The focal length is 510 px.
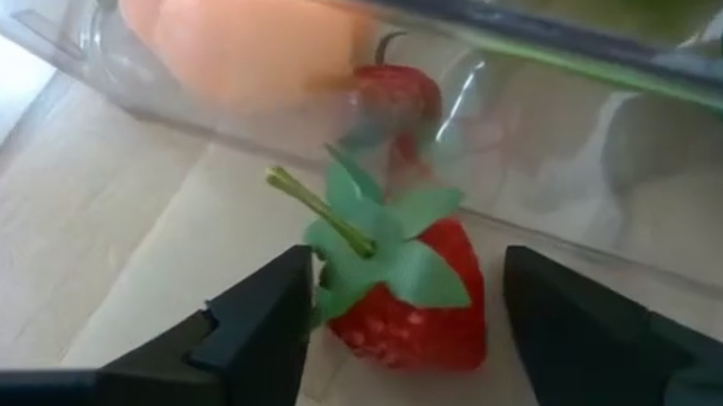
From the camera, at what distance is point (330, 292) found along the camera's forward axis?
0.345 ft

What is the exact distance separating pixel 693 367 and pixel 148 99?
126 mm

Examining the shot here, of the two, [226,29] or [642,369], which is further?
[226,29]

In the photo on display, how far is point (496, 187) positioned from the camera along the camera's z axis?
0.116 meters

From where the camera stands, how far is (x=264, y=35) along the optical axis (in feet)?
0.300

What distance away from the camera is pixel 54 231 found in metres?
0.124

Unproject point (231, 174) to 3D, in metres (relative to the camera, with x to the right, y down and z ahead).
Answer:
(-0.032, -0.007, 0.123)

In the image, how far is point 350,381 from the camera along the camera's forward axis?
0.358 ft

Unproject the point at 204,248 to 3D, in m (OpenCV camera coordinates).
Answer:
(-0.037, 0.010, 0.119)

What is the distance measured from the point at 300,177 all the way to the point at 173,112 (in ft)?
0.127

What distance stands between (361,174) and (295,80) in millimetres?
24

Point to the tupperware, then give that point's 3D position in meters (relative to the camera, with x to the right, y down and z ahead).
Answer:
(595,149), at (0.054, -0.012, 0.116)

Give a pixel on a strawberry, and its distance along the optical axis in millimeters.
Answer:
(406, 308), 98 millimeters

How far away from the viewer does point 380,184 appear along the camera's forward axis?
11.1cm

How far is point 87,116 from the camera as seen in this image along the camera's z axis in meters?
0.130

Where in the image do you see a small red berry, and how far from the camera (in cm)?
(391, 91), 10.8 cm

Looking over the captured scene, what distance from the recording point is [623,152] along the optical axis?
0.379ft

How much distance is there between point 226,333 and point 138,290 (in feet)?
0.199

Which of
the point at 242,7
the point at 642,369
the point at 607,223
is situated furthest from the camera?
the point at 607,223

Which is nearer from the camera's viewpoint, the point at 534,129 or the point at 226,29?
the point at 226,29
